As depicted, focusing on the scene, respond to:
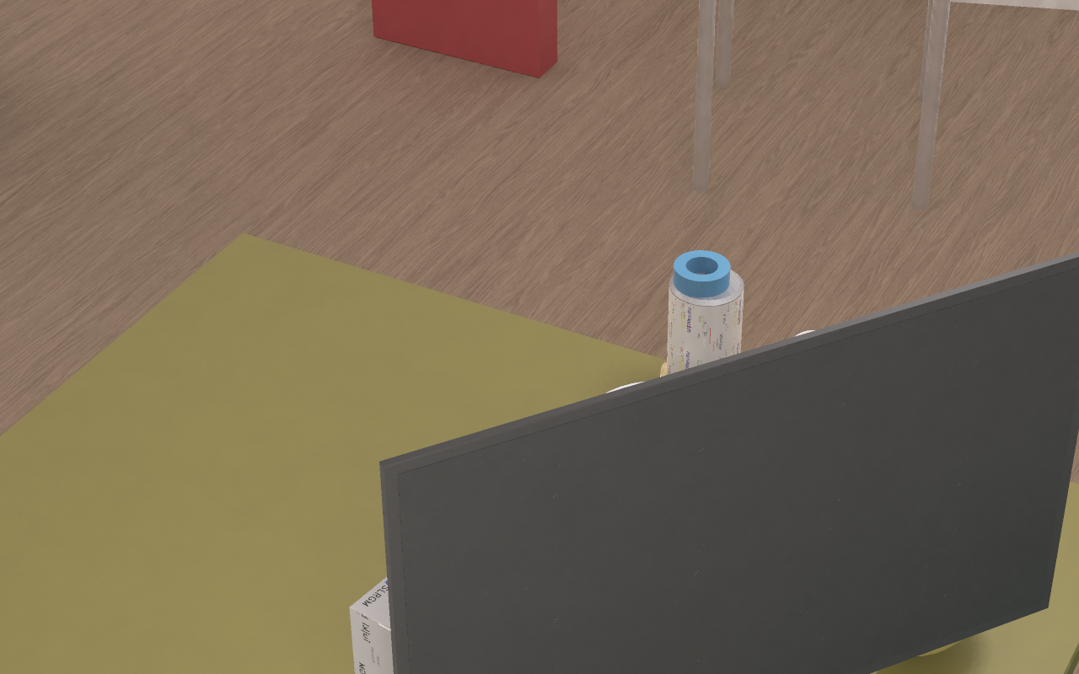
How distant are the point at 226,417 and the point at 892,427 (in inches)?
33.34

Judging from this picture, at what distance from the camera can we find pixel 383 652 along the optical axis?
158.6 cm

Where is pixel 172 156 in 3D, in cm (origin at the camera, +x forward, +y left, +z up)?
(389.5, 66.1, 32.5)

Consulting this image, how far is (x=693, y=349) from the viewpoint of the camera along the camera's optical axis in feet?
7.046

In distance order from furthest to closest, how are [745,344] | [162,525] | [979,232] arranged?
1. [979,232]
2. [745,344]
3. [162,525]

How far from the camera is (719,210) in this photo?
3728 mm

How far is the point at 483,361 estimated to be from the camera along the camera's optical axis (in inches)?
89.89

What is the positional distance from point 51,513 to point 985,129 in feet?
7.625

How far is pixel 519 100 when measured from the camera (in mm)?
4049

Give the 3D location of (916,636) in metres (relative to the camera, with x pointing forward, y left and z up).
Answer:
(1.738, -0.303, -0.241)

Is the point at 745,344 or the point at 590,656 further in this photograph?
the point at 745,344

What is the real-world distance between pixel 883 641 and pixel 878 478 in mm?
176

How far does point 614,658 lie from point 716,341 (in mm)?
610

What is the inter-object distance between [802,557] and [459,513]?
31.3cm

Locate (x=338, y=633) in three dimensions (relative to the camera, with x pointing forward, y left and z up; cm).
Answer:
(194.6, 18.1, -26.6)

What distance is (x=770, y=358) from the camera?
1.495 meters

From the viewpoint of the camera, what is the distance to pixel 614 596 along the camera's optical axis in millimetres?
1553

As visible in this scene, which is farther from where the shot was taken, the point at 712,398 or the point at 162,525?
the point at 162,525

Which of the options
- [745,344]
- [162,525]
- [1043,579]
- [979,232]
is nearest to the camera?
[1043,579]

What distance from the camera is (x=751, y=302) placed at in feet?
11.477

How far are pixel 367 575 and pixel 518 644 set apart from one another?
1.629 ft

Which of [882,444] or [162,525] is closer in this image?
[882,444]

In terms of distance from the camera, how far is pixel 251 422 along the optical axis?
220.0 cm
